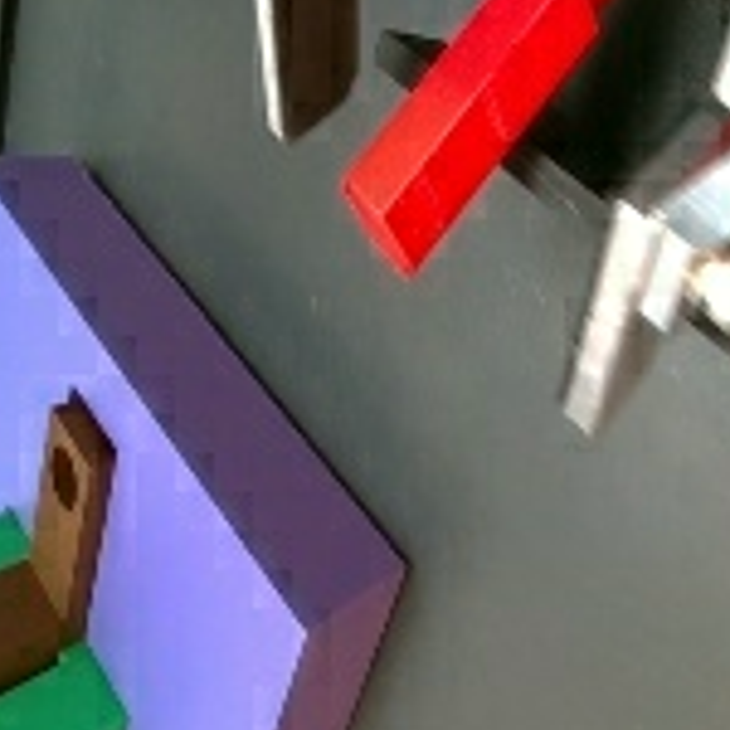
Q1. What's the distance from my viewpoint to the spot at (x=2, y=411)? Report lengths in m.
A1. 0.342 m

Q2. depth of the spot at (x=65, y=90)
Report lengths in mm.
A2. 379 mm

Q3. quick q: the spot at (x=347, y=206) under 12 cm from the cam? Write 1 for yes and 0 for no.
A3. 0

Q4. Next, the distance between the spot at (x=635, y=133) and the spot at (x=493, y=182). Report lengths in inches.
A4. 1.9 in

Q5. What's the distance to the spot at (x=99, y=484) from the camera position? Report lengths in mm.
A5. 284 mm

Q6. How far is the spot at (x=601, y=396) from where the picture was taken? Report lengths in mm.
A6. 130 mm

